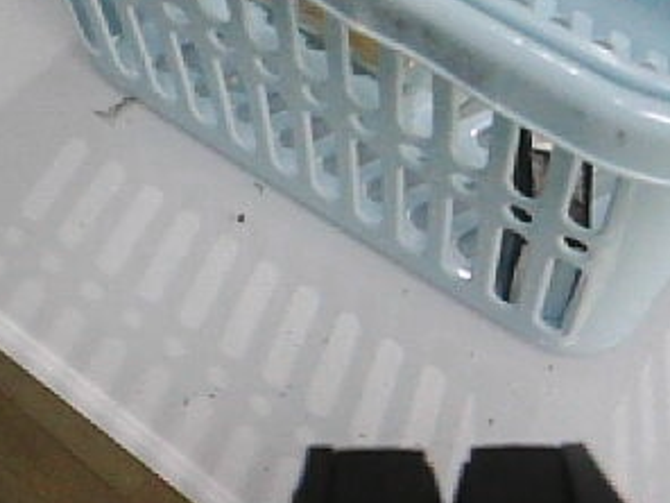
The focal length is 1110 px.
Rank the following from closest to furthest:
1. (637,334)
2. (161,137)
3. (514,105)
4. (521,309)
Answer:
(514,105) → (521,309) → (637,334) → (161,137)

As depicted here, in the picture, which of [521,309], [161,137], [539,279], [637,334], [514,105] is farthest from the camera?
[161,137]

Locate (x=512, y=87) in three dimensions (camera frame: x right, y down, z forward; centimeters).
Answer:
(4.0, -3.7, 24.6)

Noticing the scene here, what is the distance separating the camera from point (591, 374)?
0.41m

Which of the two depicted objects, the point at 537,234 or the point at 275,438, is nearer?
the point at 537,234

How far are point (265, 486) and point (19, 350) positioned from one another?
0.339ft

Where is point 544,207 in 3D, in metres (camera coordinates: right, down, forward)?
(0.060, -0.013, 0.316)

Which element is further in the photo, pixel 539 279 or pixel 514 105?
pixel 539 279

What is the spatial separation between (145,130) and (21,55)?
66mm

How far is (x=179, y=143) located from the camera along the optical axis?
45.7 cm

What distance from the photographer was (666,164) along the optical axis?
9.36 inches

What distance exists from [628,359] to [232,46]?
7.20 inches

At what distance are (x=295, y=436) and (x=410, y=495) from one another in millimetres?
294

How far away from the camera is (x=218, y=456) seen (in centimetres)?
39.1

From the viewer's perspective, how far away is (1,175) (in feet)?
1.47

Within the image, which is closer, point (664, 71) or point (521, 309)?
point (521, 309)

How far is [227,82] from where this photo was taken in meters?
0.40

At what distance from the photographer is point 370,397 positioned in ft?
1.31

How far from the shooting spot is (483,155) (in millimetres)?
329

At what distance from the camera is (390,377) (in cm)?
40.5

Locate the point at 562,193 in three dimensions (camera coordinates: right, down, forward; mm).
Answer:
(63, -16, 304)

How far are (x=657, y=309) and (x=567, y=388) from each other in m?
0.05

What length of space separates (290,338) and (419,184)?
7.8 cm
